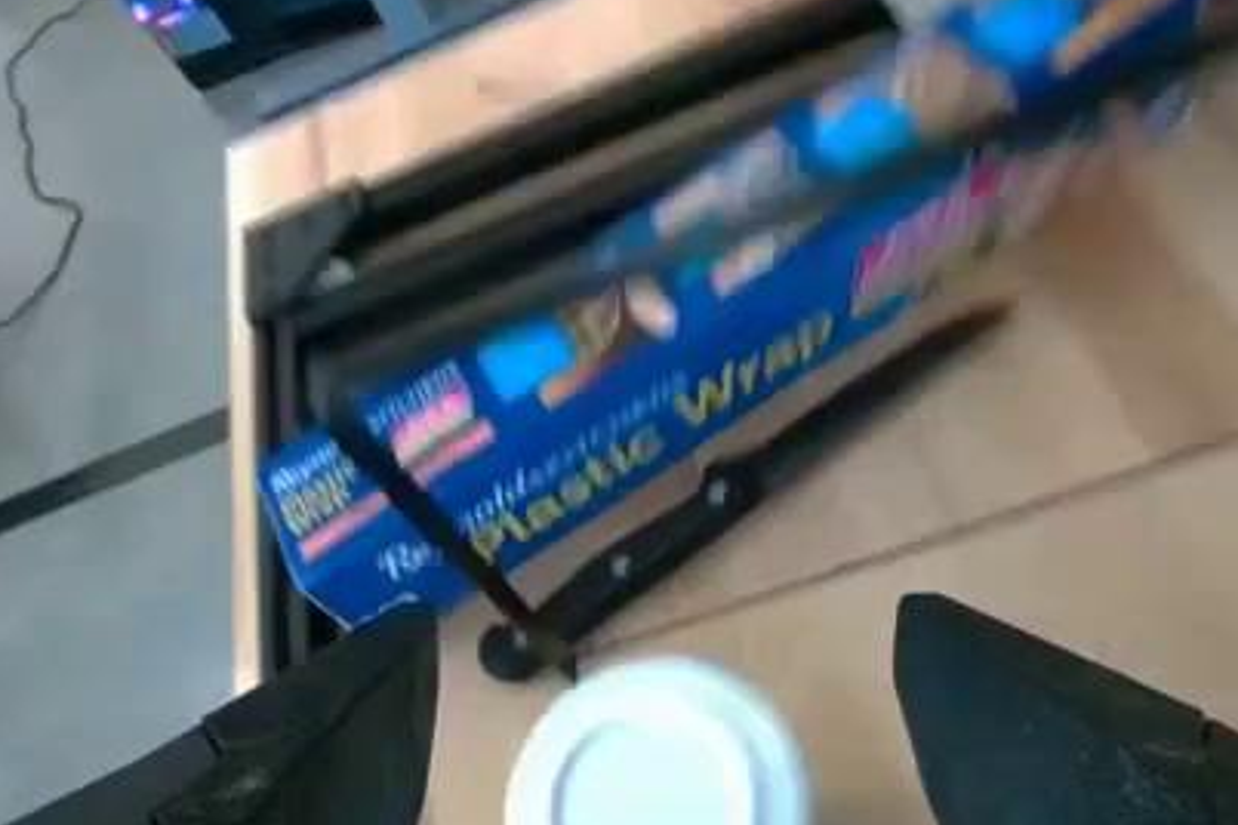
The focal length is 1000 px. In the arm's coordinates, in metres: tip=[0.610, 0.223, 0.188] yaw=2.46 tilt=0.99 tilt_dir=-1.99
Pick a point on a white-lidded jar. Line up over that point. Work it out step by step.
White-lidded jar: at (660, 777)
Where the gripper would land: (761, 745)
Offset right in the picture ~ -0.015 m
Offset up in the picture ~ -0.004 m
Picture right, in the arm's axes = (cos(yaw), sin(yaw)) = (cos(2.46), sin(2.46)) = (-0.777, 0.630)
Picture up, in the arm's axes = (-sin(yaw), cos(yaw)) = (-0.630, -0.777)
Move = offset right * picture right + offset up * picture up = -0.015 * (-0.777, 0.630) + (-0.004) * (-0.630, -0.777) = (0.014, -0.006) m
Target = tip + move = (0.610, 0.223) + (0.014, -0.006) = (0.624, 0.217) m
Distance to move = sqrt(0.014**2 + (-0.006)**2) = 0.015 m
Lined up before the move (within 0.02 m)? 0.015 < 0.02, so yes
